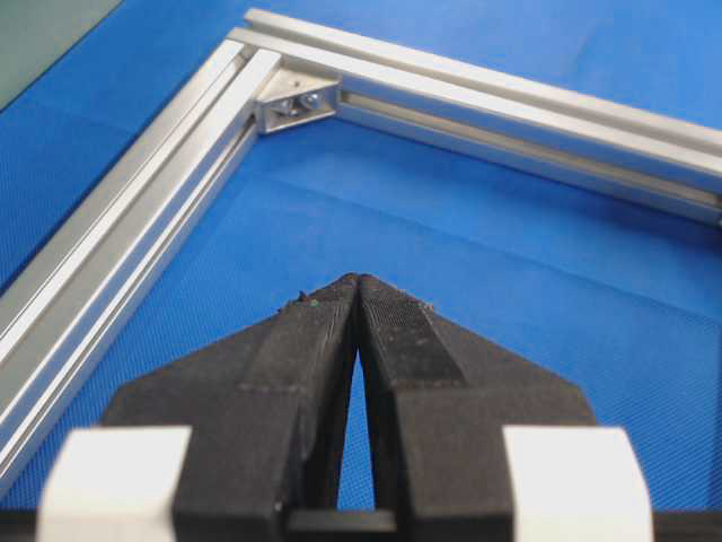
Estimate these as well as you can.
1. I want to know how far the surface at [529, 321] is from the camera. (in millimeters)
271 millimeters
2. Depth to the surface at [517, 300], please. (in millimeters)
277 millimeters
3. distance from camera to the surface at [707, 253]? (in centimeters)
29.6 centimeters
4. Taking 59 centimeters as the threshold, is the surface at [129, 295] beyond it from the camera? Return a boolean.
False
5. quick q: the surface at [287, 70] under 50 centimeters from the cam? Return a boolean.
True
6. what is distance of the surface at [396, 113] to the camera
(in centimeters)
32.9 centimeters
